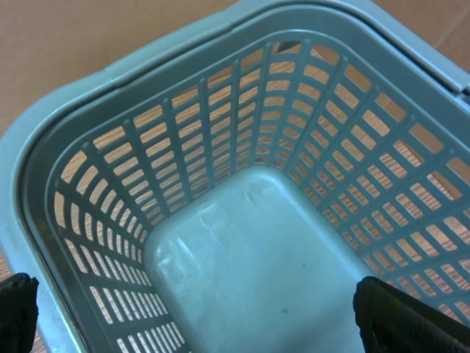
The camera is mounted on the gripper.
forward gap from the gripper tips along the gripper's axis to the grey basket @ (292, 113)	281 mm.
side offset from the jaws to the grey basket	Right: 97 mm.
